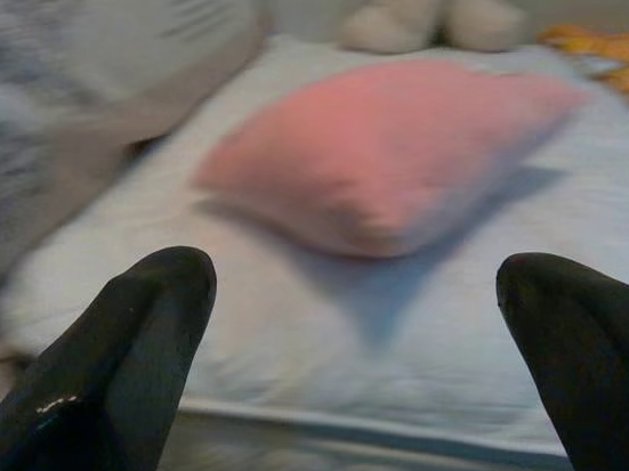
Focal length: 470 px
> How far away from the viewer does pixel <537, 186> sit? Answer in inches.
21.9 inches
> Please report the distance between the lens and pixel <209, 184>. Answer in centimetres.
46.2 centimetres
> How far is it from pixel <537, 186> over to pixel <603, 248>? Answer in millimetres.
128 millimetres
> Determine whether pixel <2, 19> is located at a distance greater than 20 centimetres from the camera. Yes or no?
yes
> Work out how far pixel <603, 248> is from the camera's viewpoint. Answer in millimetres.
451 millimetres
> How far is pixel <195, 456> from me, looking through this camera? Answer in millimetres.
374 millimetres
